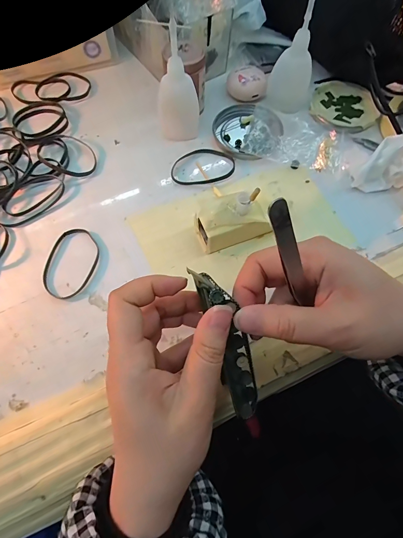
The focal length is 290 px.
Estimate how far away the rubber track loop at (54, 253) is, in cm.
27.4
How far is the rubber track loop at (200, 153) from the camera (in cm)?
32.1
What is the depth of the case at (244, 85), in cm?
35.7
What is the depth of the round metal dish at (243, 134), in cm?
34.0
